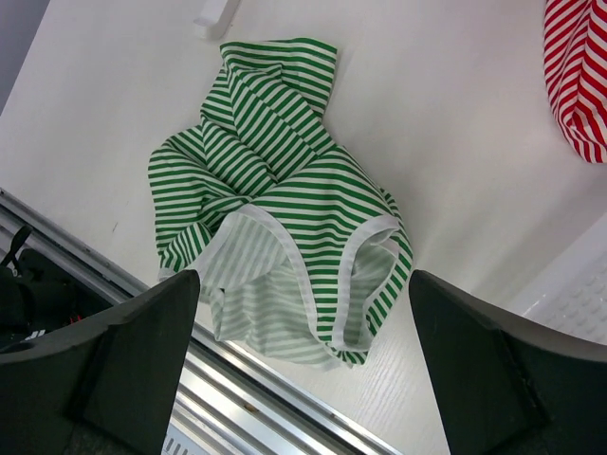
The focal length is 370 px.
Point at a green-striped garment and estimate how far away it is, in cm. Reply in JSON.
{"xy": [294, 241], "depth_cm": 34.8}
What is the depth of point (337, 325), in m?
0.344
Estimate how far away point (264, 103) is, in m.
0.400
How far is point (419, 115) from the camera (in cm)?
39.1
